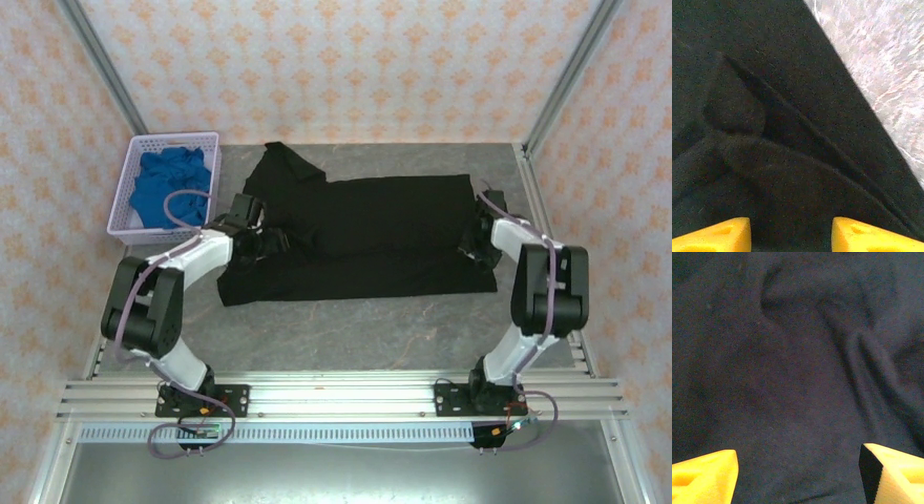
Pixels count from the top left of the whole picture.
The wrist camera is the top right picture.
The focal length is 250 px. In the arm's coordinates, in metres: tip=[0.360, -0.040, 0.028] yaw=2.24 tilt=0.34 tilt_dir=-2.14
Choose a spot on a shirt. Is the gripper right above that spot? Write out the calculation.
Shirt: at (678, 78)
Where the gripper would land: (794, 219)
Error right in the picture ≈ -0.046 m
Error up in the picture ≈ 0.055 m
Picture right, in the arm's axes = (cos(yaw), sin(yaw)) = (cos(2.24), sin(2.24)) = (-0.620, 0.784)
Picture up, in the arm's axes = (-sin(yaw), cos(yaw)) = (-0.784, -0.620)
Move = error right · picture right + error up · picture up = -0.046 · (-0.620, 0.784) + 0.055 · (-0.784, -0.620) = (-0.015, -0.070) m
New position = tip + move = (0.360, -0.040) + (-0.015, -0.070) = (0.345, -0.110) m
Distance to move = √((-0.015)² + (-0.070)²) = 0.072 m
Lined up (within 0.02 m)? 0.072 ≥ 0.02, so no
